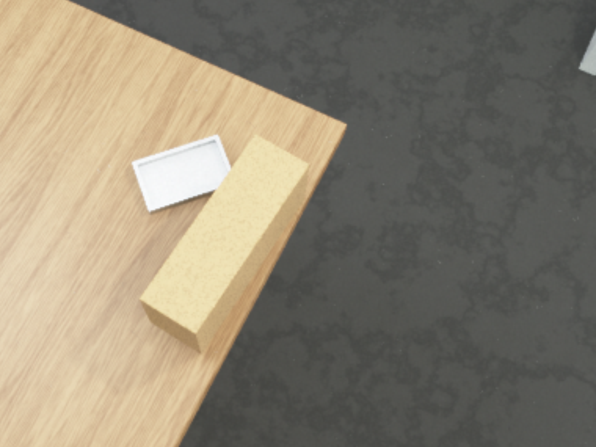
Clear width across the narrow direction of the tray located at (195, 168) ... 62 mm
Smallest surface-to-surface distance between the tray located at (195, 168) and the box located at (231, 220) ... 10 mm
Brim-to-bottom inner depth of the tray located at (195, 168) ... 8 mm
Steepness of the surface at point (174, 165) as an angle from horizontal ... 2°
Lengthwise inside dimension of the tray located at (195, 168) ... 107 mm
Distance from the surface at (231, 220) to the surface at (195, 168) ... 157 mm
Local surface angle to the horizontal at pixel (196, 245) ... 0°
